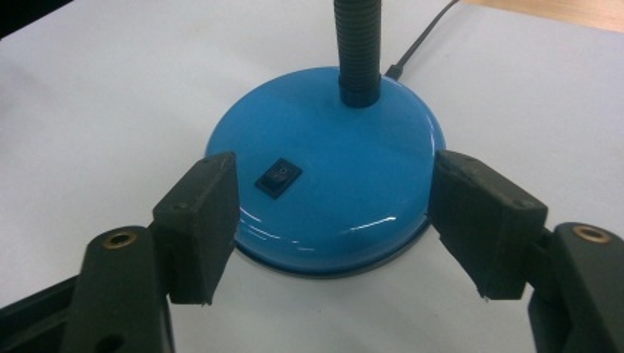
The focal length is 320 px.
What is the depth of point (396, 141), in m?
0.172
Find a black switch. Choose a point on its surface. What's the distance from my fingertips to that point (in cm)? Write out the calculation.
Where the fingertips would meet: at (336, 194), depth ≈ 11.2 cm
Black switch: at (283, 172), depth ≈ 16.7 cm
Ahead = object depth - fingertip depth = 16.7 - 11.2 = 5.5 cm
Right of the fingertips ≈ -2.3 cm
Down from the fingertips ≈ -0.8 cm
Distance = √(ahead² + right² + down²) = √(5.5² + (-2.3)² + (-0.8)²) = 6.0 cm
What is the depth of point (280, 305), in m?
0.154
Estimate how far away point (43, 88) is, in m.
0.287
